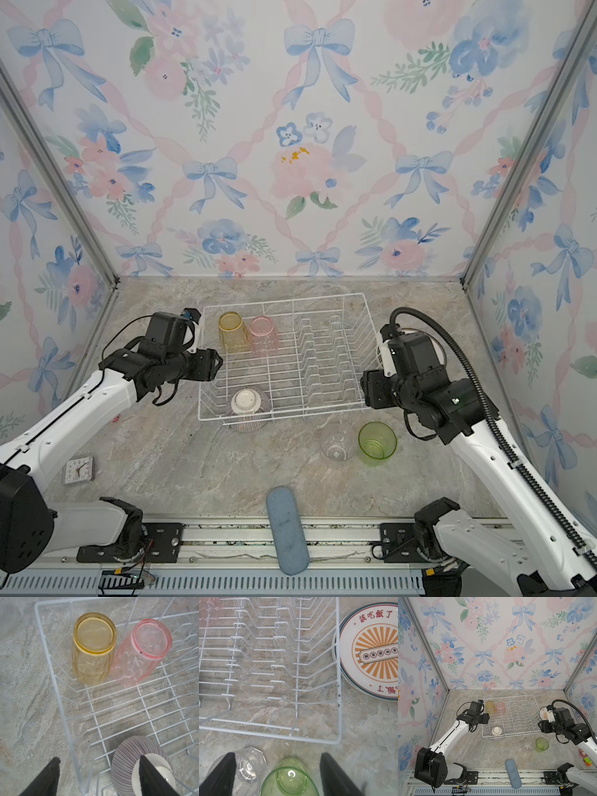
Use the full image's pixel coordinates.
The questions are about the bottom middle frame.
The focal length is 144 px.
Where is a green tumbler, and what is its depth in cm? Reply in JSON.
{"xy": [289, 783], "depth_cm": 20.0}
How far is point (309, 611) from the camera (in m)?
0.348
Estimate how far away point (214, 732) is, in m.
0.319
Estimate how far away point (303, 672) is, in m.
0.318
